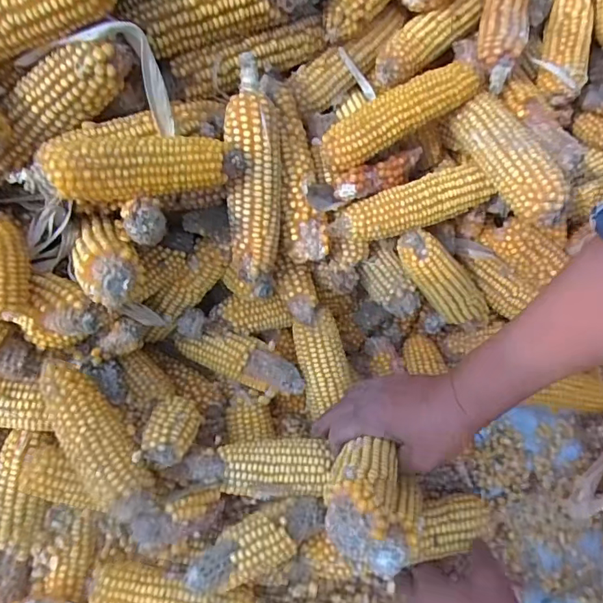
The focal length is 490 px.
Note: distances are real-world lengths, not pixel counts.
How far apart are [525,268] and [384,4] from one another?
32.3 centimetres

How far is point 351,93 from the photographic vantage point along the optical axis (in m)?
0.537

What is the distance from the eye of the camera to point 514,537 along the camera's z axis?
49.9 centimetres

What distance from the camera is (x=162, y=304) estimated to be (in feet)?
1.640

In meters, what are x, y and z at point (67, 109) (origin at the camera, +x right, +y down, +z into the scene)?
(-0.176, -0.144, 0.368)

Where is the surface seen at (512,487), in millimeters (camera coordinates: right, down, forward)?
(221, 194, 513)

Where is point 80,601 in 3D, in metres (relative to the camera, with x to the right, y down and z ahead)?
(-0.193, 0.262, 0.428)

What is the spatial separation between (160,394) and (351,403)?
0.625 feet

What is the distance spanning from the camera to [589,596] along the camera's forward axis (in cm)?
47.4

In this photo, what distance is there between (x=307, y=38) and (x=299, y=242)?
201mm

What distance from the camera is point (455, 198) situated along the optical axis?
477 millimetres

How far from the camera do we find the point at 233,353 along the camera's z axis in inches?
19.98

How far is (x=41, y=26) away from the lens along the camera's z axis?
331mm

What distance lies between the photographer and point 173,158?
36.7cm

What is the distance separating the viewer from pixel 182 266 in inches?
18.72

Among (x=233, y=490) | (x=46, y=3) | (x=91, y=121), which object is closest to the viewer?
(x=46, y=3)

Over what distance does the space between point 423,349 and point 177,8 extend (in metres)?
0.419

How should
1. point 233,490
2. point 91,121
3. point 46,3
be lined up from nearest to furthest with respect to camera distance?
point 46,3 → point 91,121 → point 233,490

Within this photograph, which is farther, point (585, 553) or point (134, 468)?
point (585, 553)

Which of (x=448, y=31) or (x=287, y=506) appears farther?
(x=448, y=31)

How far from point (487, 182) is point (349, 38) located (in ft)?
0.658

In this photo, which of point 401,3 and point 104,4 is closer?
point 104,4

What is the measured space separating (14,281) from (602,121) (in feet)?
2.129
